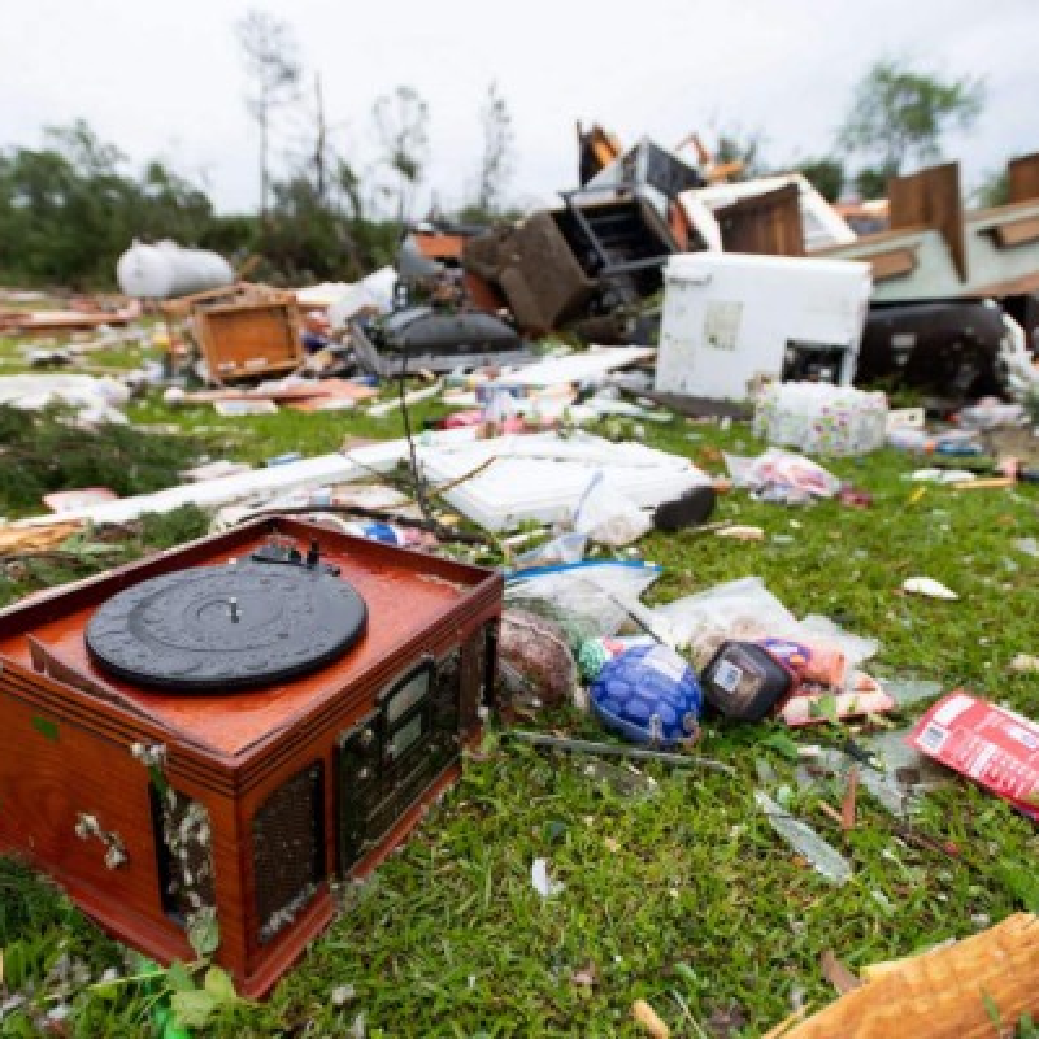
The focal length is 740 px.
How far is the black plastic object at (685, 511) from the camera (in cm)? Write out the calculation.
Edges: (653, 525), (718, 494)
Actual span ≈ 33.6 cm
Span in pixels = √((718 − 653)² + (525 − 494)²) = 72 px
Depth = focal length × actual span ÷ span in pixels = 740 × 33.6 ÷ 72 = 345.3 cm
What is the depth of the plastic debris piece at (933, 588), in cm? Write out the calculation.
Edges: (900, 585), (959, 598)
Actual span ≈ 23.9 cm
Span in pixels = √((959 − 900)² + (598 − 585)²) = 60 px
Depth = focal length × actual span ÷ span in pixels = 740 × 23.9 ÷ 60 = 294.8 cm
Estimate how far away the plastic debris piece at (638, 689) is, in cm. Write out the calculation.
Edges: (588, 695), (702, 695)
Actual span ≈ 30.5 cm
Span in pixels = 702 − 588 = 114 px
Depth = focal length × actual span ÷ span in pixels = 740 × 30.5 ÷ 114 = 198.0 cm
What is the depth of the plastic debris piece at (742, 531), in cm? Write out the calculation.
Edges: (715, 529), (765, 535)
Actual span ≈ 22.9 cm
Span in pixels = √((765 − 715)² + (535 − 529)²) = 50 px
Depth = focal length × actual span ÷ span in pixels = 740 × 22.9 ÷ 50 = 338.9 cm
